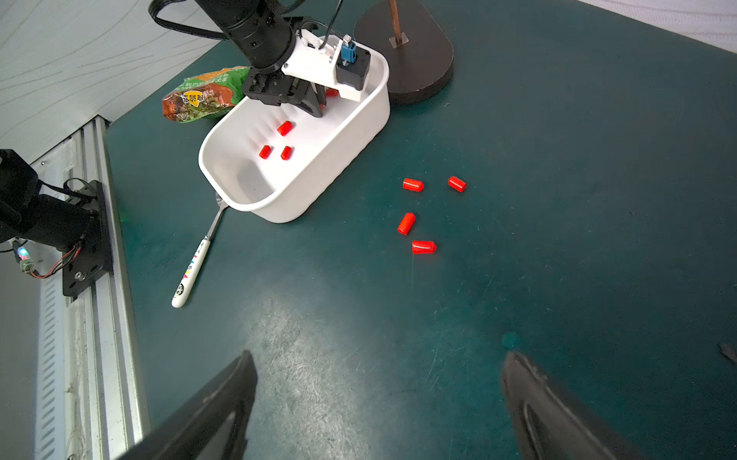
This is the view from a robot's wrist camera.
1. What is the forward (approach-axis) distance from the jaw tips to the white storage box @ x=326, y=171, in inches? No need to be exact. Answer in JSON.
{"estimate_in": 10}
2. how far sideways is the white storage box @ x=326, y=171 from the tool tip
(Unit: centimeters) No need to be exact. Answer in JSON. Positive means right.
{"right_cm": -6}
